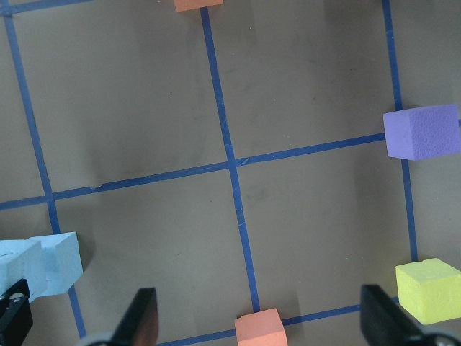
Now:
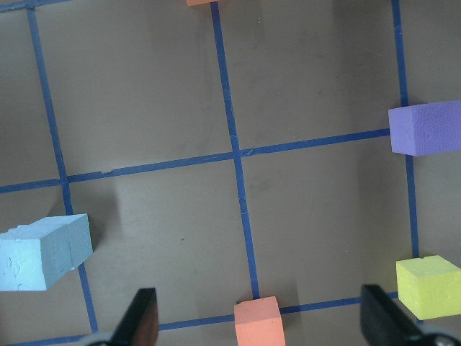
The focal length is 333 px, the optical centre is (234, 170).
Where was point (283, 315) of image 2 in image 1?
[285, 327]
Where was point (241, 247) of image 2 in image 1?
[239, 259]
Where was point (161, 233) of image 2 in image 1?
[156, 249]
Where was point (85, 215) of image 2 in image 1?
[74, 233]
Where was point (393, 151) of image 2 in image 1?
[389, 155]
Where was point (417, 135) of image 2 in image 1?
[415, 140]
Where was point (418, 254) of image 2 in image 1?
[416, 258]
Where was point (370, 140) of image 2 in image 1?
[366, 145]
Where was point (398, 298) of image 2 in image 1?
[399, 303]
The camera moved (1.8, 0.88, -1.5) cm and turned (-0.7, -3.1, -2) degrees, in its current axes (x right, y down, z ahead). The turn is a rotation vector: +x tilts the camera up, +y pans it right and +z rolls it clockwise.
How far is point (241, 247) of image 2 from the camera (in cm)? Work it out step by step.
Same point in image 1: (239, 259)
Lens distortion: small
Without the rotation = (239, 259) rotated by (0.7, 3.1, 2) degrees = (254, 255)
Parallax in x = 254 - 241 = 13 px
Pixels from centre = 254 - 234 = 20 px
Depth = (focal length · move right - pixels from centre · move ahead) / parallax = (333 · 1.8 - 20 · (-1.5)) / 13 = (599.4 - (-30)) / 13 = 629.4 / 13 = 48.4 cm
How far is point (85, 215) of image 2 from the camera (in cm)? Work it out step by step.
Same point in image 1: (74, 233)
Lens distortion: small
Without the rotation = (74, 233) rotated by (0.7, 3.1, 2) degrees = (94, 222)
Parallax in x = 94 - 85 = 9 px, too small to triangulate
Estimated depth ≈ 46.9 cm
